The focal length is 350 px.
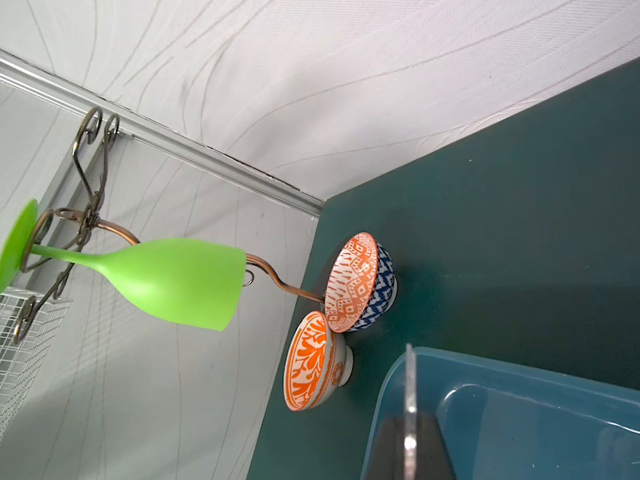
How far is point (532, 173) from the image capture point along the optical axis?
301mm

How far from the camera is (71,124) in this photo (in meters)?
0.626

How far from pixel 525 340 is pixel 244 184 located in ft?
1.862

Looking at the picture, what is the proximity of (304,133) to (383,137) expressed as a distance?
12.8 centimetres

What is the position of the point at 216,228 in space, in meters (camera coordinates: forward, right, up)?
(0.691, -0.178, 0.020)

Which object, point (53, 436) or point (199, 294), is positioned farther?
point (53, 436)

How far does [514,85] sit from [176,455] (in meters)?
0.699

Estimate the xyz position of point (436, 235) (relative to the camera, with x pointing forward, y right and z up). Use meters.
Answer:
(0.396, 0.139, 0.005)

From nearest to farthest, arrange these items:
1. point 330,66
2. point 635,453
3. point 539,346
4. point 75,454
point 635,453, point 539,346, point 330,66, point 75,454

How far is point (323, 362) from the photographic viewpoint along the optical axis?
0.408m

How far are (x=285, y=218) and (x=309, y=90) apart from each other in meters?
0.320

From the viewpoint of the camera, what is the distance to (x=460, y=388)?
0.291 m

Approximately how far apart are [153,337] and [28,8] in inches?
16.97

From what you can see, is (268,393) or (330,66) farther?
(268,393)

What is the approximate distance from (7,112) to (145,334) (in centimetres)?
34.8

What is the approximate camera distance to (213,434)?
2.129 ft

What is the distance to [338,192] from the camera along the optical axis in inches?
26.83

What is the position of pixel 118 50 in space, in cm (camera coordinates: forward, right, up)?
(51.1, -24.6, 22.3)

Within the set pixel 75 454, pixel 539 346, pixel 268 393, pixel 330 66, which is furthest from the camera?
pixel 268 393

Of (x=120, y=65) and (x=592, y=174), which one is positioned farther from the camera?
(x=120, y=65)

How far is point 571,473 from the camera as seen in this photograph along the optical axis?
19.6cm

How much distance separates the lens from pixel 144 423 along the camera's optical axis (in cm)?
61.9

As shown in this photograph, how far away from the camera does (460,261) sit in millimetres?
350
